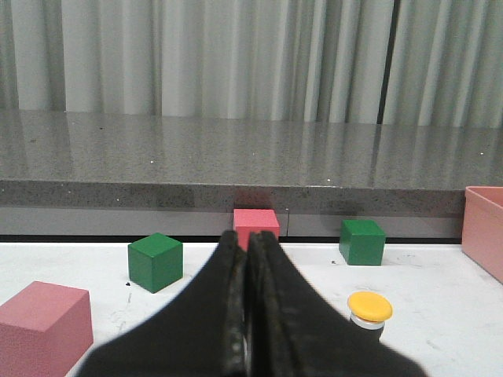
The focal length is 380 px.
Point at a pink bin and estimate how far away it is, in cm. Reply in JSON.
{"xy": [482, 225], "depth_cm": 54.7}
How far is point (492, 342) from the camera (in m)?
0.41
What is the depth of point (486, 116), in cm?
127.2
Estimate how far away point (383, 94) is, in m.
1.21
